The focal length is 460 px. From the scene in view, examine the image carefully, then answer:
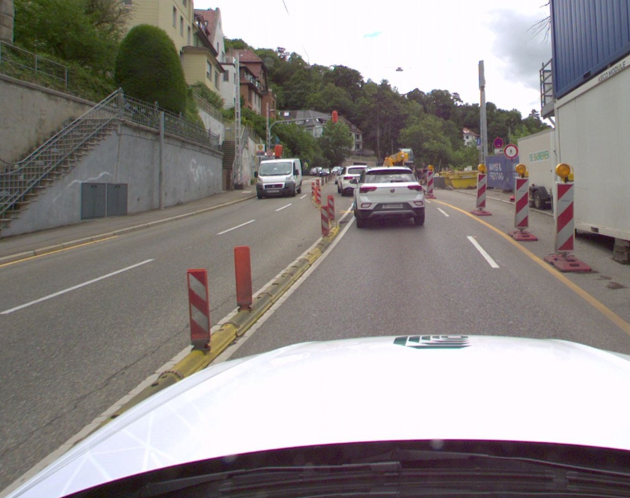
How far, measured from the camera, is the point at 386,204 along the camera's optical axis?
10.8 meters

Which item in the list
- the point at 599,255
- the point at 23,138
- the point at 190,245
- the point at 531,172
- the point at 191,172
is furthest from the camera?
the point at 191,172

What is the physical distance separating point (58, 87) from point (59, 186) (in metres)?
4.47

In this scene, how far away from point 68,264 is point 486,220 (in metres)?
9.14

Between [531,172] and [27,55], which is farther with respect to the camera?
[27,55]

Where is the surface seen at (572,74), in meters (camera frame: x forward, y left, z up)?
(7.78, -5.06, 3.34)

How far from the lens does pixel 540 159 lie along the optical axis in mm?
13402

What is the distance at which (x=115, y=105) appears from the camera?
17.2 meters

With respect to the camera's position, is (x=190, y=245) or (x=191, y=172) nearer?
(x=190, y=245)

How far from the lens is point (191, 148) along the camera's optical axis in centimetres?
2343

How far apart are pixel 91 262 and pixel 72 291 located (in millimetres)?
2617

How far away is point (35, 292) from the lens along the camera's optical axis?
757cm

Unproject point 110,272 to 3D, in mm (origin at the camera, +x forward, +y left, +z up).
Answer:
(8569, 3138, -273)

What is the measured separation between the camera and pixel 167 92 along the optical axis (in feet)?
73.8

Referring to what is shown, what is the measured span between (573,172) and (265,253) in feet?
20.5

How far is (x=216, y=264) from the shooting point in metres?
8.59

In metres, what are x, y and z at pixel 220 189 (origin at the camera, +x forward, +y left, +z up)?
(29.62, 5.37, 3.67)

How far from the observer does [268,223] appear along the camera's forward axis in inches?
552

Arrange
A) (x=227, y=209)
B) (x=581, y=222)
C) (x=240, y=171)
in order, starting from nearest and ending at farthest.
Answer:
1. (x=581, y=222)
2. (x=227, y=209)
3. (x=240, y=171)

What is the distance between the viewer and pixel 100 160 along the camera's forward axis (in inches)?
647

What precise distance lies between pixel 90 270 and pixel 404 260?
530 centimetres

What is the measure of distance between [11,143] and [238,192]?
53.2 feet

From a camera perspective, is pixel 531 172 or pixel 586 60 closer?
pixel 586 60
